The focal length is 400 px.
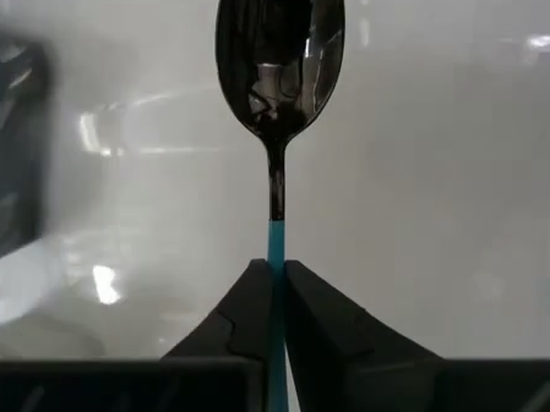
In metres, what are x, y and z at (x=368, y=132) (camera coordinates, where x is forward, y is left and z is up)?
(0.198, -0.045, 0.036)

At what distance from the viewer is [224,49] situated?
92mm

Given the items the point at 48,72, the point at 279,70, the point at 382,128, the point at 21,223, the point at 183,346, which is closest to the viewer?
the point at 183,346

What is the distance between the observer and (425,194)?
19.4cm

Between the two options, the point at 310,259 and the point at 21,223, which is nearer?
the point at 310,259

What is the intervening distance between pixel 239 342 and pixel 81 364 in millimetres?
31

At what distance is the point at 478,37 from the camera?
17.0 centimetres

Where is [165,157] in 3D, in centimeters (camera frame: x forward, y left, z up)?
(25.3, 7.1, 3.2)

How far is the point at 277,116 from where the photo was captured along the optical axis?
9.5 centimetres

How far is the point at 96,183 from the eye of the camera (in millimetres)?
286

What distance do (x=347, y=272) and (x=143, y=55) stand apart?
0.18 m

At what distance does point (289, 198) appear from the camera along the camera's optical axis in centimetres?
22.4

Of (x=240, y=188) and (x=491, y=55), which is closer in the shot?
(x=491, y=55)

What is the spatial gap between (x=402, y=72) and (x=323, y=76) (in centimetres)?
10.7

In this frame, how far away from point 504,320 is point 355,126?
11.4 centimetres

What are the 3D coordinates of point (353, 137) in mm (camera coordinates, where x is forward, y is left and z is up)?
(201, -38, 34)

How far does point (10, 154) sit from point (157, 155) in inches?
5.63

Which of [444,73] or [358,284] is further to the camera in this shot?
[358,284]

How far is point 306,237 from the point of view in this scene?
225 mm

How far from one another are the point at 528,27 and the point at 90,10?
24.6 centimetres

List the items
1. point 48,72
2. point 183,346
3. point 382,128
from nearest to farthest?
point 183,346 → point 382,128 → point 48,72

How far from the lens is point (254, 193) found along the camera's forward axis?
0.23 meters

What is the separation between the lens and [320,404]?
0.07m
